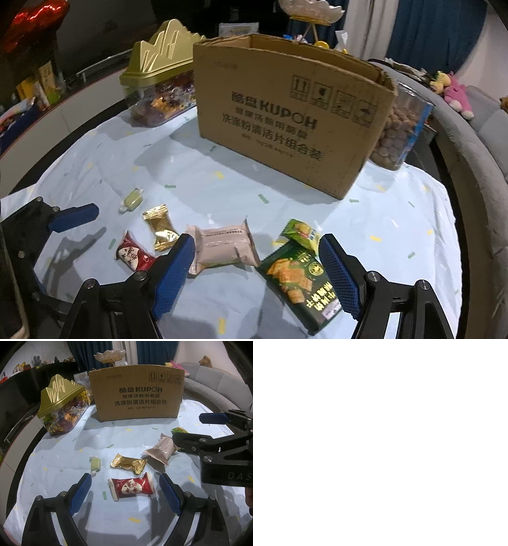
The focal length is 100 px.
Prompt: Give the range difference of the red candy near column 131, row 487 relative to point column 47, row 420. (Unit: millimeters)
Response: -100 mm

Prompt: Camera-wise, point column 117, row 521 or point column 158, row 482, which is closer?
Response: point column 117, row 521

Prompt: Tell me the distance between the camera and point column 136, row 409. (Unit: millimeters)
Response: 240 mm

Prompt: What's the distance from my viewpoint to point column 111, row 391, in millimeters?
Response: 200 mm

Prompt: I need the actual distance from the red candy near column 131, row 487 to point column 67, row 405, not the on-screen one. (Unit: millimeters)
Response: 284 mm

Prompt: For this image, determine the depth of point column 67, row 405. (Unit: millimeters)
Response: 239 mm

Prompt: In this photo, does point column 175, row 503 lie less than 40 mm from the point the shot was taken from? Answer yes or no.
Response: no

